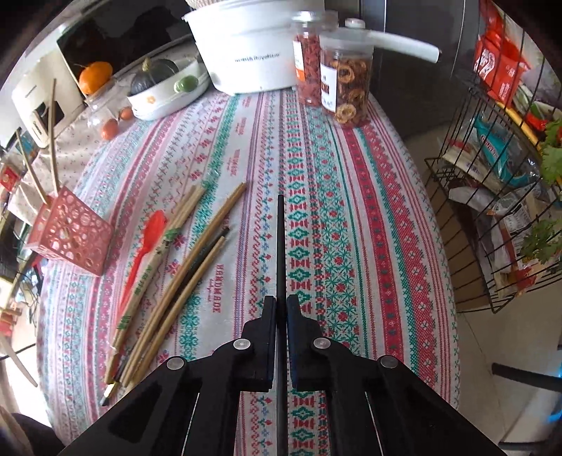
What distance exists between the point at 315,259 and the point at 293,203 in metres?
0.06

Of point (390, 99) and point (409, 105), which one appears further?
point (409, 105)

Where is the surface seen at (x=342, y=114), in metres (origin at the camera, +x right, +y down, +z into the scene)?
(0.071, -0.156, 0.214)

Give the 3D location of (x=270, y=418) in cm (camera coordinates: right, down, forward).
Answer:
(-0.8, 12.4, 12.0)

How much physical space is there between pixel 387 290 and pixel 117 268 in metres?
0.27

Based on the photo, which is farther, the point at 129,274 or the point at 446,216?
the point at 446,216

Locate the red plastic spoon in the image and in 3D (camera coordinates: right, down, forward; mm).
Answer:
[145,241], at (-141, -5, 192)

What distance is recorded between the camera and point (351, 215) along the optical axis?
0.589 ft

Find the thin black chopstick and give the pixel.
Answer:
(280, 245)

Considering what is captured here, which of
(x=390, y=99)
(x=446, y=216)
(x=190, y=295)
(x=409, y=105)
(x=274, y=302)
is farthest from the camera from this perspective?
(x=409, y=105)

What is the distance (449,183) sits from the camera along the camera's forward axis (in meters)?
0.28

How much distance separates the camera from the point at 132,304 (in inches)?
6.23

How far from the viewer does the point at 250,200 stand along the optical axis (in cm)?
20.1

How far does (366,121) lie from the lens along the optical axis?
0.23m

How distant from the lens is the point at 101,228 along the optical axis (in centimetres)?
19.0

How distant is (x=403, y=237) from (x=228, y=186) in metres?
0.17

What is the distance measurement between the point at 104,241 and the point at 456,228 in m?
0.52

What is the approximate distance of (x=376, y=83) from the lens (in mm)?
353

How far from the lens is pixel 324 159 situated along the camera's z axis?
0.21m
